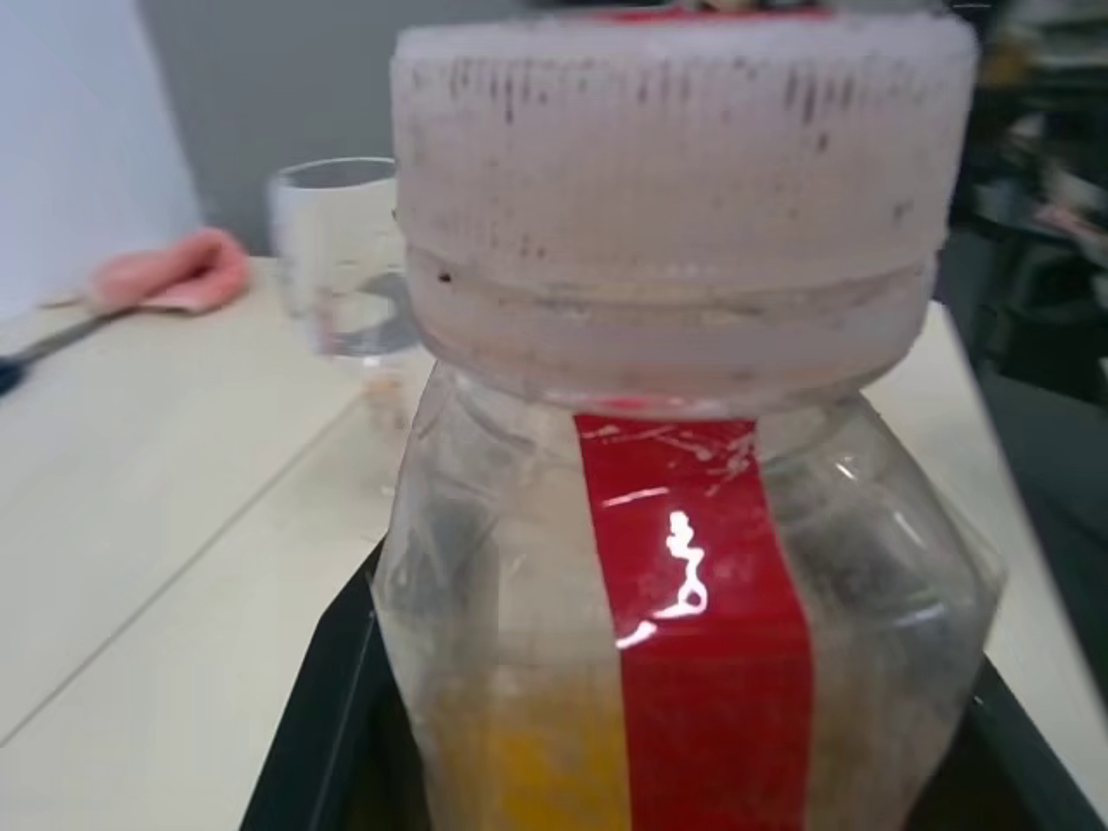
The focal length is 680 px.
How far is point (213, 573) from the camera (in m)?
0.315
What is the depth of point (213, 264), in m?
0.628
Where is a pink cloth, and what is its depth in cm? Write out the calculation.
Location: (163, 272)
Edges: (94, 307), (246, 256)
Apparent size = √((246 − 94)² + (307 − 256)²) = 160 px
Actual size ≈ 13.3 cm
Depth = focal length × actual size / apparent size = 680 × 13.3 / 160 = 56.5 cm
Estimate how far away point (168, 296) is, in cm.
58.1
